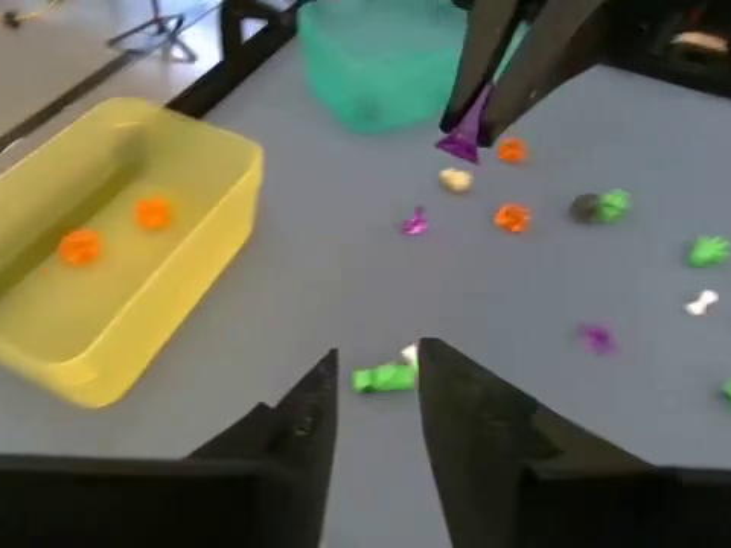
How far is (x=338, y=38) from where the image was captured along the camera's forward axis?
494 mm

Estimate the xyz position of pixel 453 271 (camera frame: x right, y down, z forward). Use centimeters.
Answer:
(6.1, -0.2, 36.0)

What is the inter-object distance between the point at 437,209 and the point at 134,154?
236 millimetres

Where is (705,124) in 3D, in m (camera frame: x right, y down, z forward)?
(0.338, -0.150, 0.523)

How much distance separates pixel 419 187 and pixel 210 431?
9.90 inches

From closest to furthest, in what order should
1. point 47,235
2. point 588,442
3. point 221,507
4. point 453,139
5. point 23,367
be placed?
point 221,507 < point 588,442 < point 453,139 < point 23,367 < point 47,235

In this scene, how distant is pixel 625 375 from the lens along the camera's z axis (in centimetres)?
32.5

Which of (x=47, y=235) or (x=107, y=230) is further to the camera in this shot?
(x=107, y=230)

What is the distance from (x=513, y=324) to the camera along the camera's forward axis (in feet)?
1.108

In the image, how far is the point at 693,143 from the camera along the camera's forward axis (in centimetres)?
49.9

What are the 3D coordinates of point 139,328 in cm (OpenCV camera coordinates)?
(-11.9, 2.8, 24.8)

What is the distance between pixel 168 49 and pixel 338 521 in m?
2.347

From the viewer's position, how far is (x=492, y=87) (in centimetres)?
13.9

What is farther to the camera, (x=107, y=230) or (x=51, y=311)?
(x=107, y=230)

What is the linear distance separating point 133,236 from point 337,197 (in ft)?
0.514

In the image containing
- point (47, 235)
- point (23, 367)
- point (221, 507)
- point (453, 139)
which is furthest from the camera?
point (47, 235)

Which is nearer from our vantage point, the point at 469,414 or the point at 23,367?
the point at 469,414

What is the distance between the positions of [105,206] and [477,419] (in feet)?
1.159

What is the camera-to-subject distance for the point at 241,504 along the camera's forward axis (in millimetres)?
34

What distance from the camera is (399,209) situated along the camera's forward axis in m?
0.393

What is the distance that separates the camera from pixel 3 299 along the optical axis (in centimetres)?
29.0

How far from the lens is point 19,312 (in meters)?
0.287

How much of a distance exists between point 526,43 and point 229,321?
0.764ft
